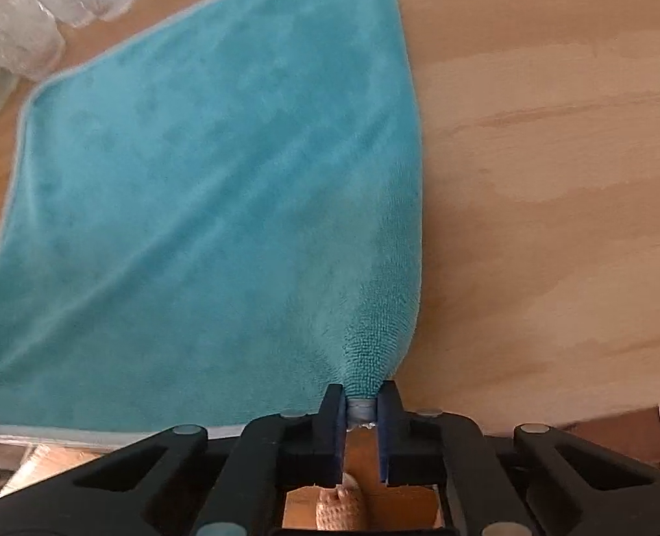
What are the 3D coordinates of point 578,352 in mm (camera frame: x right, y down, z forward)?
(102, 35, 182)

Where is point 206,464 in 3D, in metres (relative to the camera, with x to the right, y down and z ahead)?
(-0.024, 0.036, 0.084)

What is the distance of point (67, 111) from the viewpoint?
1.295 ft

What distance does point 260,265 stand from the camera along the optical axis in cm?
25.4

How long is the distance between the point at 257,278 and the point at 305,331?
43 millimetres

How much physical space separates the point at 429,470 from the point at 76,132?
40.4 cm

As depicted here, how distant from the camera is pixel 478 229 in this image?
217 millimetres

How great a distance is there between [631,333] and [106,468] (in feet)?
0.64

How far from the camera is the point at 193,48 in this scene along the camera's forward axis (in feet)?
1.16

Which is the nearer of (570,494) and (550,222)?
(570,494)

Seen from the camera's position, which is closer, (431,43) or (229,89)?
(431,43)

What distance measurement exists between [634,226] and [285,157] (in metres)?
0.19

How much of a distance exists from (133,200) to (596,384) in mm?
290

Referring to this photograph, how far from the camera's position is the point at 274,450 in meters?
0.08

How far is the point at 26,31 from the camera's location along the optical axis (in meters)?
0.42

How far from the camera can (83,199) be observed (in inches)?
13.07

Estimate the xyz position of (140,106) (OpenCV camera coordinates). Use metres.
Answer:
(-0.149, -0.126, 0.349)

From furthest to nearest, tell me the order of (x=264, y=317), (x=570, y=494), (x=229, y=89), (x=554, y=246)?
(x=229, y=89) → (x=264, y=317) → (x=554, y=246) → (x=570, y=494)

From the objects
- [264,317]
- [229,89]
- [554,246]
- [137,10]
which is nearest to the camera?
[554,246]

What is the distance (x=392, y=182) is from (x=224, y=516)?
199 mm

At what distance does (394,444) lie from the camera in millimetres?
95

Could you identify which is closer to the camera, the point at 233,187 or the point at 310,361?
the point at 310,361

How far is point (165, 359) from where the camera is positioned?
0.25 meters
